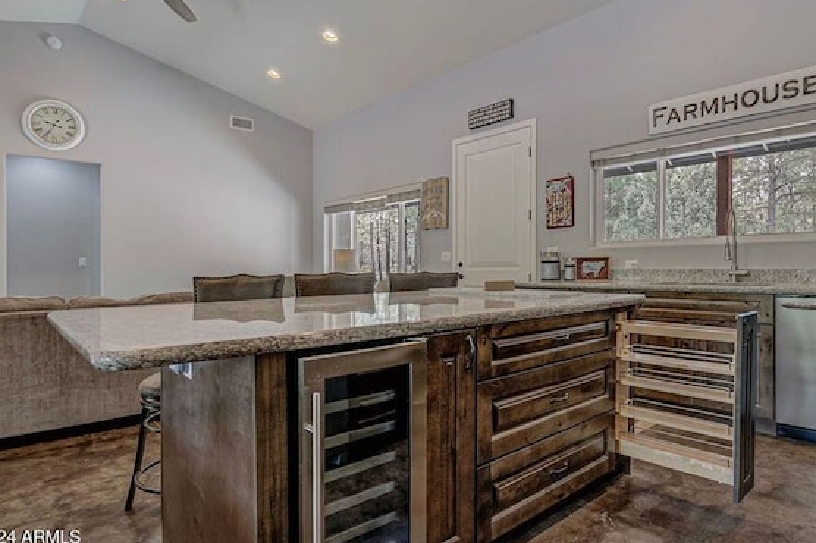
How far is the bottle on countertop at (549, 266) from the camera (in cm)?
445.7
